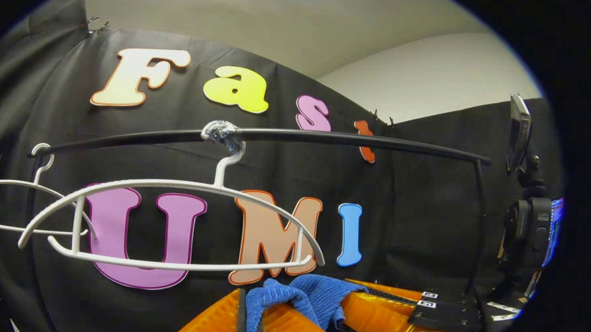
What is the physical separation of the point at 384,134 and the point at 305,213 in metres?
0.876

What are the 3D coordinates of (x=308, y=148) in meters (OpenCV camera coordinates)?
(0.048, -0.073, 0.776)

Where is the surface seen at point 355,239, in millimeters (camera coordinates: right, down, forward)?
(259, 326, 804)

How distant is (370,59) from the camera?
5.846ft

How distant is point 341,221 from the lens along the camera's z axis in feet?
2.588

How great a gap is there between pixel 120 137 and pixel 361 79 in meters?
2.057

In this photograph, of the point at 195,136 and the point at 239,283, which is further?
the point at 239,283

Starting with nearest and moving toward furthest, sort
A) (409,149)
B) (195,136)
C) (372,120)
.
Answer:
(195,136), (409,149), (372,120)

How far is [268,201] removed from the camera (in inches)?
24.41

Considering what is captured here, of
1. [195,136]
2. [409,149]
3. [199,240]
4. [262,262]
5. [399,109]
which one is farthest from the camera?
[399,109]

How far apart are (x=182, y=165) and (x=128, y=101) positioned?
28.7 cm

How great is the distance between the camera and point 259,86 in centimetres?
73.9

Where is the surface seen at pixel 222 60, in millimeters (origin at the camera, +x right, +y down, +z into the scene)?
(-245, -467, 682)

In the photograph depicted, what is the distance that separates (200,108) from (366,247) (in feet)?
2.970

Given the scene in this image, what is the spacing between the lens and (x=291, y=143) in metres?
0.742

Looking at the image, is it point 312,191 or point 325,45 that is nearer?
point 312,191

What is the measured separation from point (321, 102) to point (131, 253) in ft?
3.154

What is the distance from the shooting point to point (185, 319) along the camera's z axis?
0.360m

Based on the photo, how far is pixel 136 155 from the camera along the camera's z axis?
429 millimetres

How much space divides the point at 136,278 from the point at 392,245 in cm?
110.3

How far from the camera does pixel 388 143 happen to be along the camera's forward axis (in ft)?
0.893

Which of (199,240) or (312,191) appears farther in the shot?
(312,191)

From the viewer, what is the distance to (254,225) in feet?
1.815
